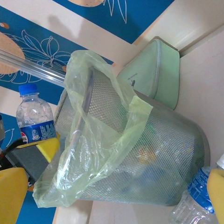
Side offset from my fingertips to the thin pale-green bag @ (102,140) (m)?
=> left 0.020
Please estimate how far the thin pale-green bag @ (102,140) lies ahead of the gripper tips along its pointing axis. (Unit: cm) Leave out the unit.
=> 13.5
